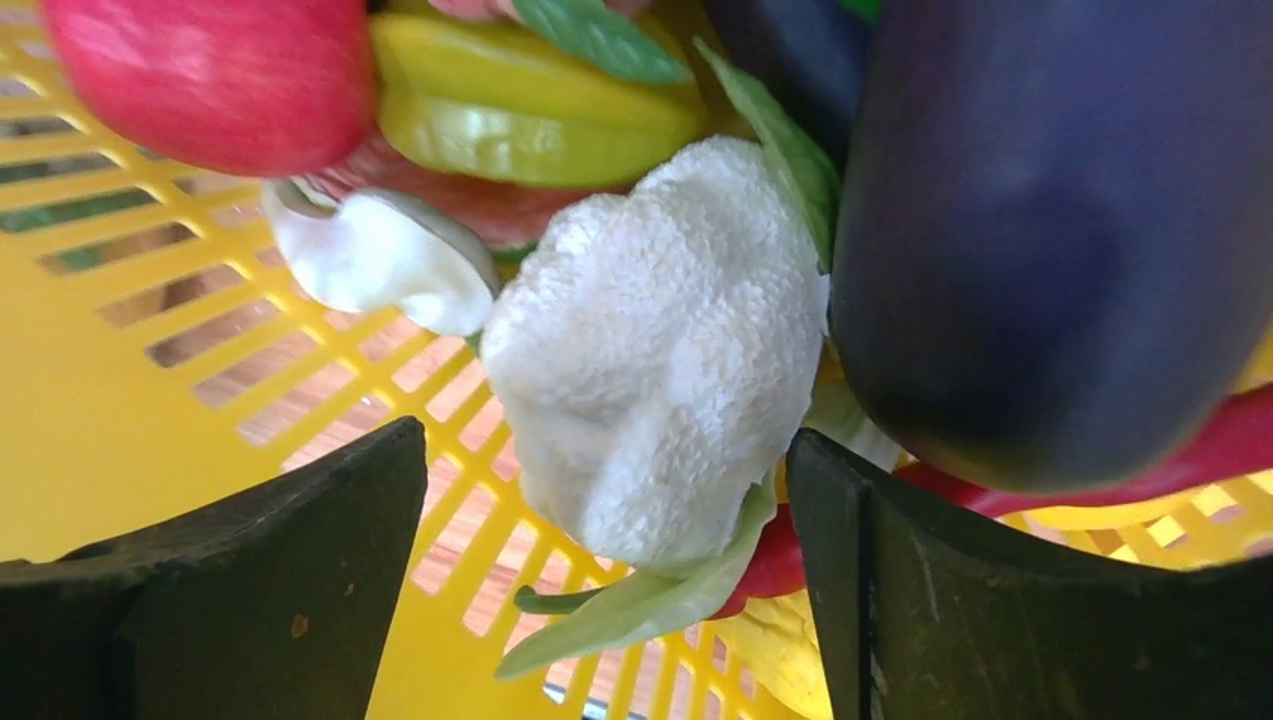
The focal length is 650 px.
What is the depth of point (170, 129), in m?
0.151
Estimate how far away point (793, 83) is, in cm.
15.2
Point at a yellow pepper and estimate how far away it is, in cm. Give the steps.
Position in the image: (502, 111)
Endpoints: (379, 71), (676, 151)
Size in the image = √((676 - 379)² + (151 - 71)²) = 308 px
Physical size ≈ 8.1 cm
Distance = focal length × physical size / size in the image = 650 × 8.1 / 308 = 17.1 cm
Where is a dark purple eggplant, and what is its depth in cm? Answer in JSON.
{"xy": [1054, 269], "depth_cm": 9.7}
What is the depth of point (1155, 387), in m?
0.100
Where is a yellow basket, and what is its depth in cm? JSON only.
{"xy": [188, 375], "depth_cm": 16.6}
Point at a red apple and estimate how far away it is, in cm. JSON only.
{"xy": [231, 81], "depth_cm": 14.5}
